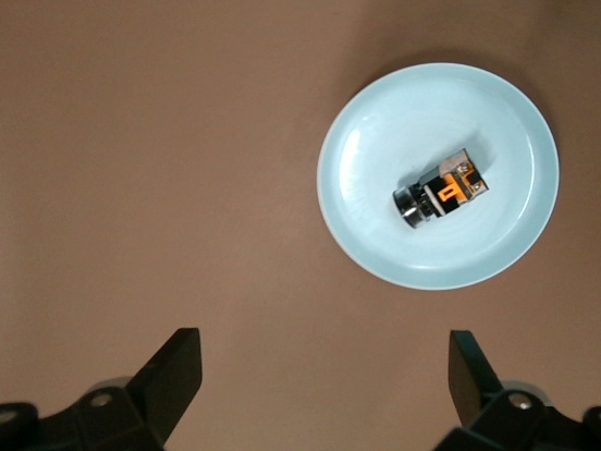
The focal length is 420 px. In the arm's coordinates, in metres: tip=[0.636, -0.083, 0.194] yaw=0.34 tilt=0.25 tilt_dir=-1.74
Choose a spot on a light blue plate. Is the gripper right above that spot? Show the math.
Light blue plate: at (425, 112)
Spot straight below the gripper: (367, 197)
Error right in the picture ≈ 0.046 m
Error up in the picture ≈ 0.069 m
Picture right, in the arm's axes = (cos(yaw), sin(yaw)) = (cos(0.34), sin(0.34)) = (0.943, 0.333)
Picture up, in the arm's axes = (-sin(yaw), cos(yaw)) = (-0.333, 0.943)
Move = error right · picture right + error up · picture up = 0.046 · (0.943, 0.333) + 0.069 · (-0.333, 0.943) = (0.020, 0.080) m
Target = tip + move = (0.636, -0.083) + (0.020, 0.080) = (0.656, -0.003) m
Distance to move = √(0.020² + 0.080²) = 0.082 m
Lined up (within 0.02 m)? 0.082 ≥ 0.02, so no
